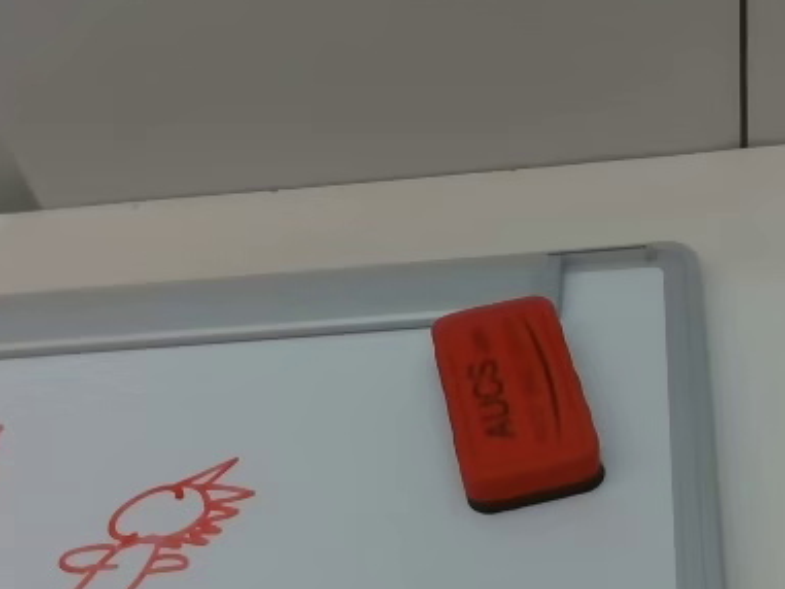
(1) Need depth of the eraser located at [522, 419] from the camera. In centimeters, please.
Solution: 51.1 centimeters from the camera.
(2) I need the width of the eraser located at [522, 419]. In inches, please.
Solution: It measures about 2.2 inches.
